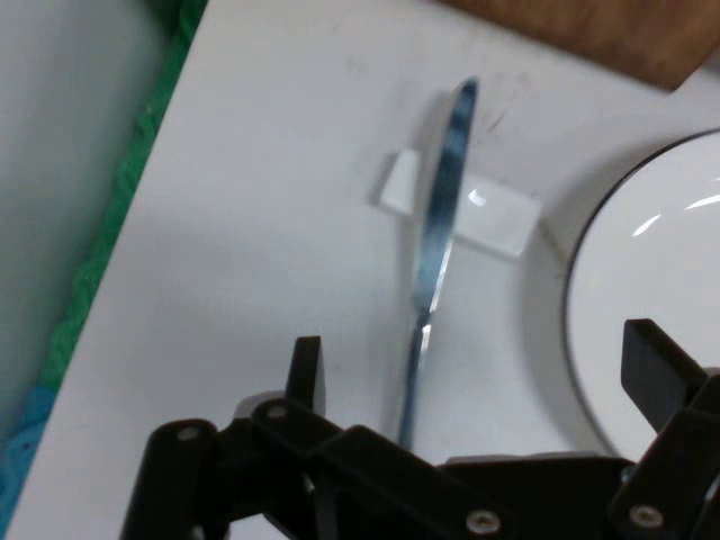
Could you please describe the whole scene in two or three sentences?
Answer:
A silver knife lies on a white surface with its blade propped on a small white block, and part of a white plate with a dark rim is visible on the right. A brown, wooden-looking object is at the top right, while green and blue material runs along the left edge of the surface. The black gripper's fingers reach in from the bottom of the view.
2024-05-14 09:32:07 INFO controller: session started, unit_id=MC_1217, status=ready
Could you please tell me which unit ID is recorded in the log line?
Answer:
The recorded unit ID is MC_1217.
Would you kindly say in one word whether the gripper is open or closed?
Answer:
Open
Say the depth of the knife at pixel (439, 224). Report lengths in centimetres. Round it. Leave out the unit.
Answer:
33
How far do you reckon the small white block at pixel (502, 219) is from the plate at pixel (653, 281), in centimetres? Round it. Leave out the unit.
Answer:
8
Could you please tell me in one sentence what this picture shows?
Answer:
A black robotic gripper is positioned over a white surface where a metal knife rests across a small white block beside a dark-rimmed white plate.
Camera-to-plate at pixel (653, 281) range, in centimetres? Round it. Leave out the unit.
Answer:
32
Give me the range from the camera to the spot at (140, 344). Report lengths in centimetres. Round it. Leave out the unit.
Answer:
34
